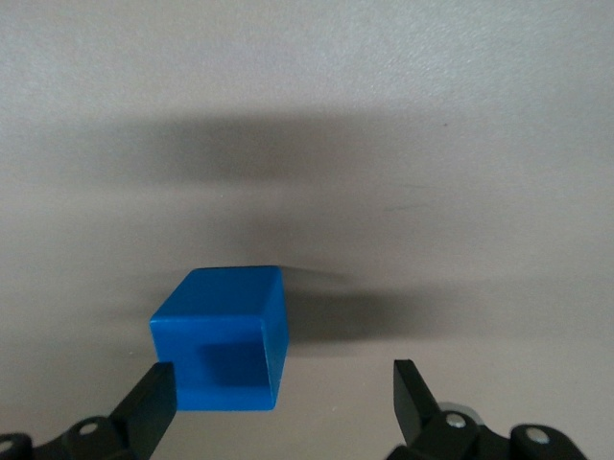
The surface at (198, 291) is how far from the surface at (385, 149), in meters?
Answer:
Approximately 0.110 m.
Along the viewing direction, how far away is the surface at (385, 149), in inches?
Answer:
The surface at (385, 149) sits about 6.7 in away.
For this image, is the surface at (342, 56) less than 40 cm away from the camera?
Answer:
yes
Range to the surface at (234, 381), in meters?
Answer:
I'd estimate 0.162 m.
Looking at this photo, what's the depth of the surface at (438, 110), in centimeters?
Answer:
That's 16.3 cm.
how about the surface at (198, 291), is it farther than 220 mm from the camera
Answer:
no
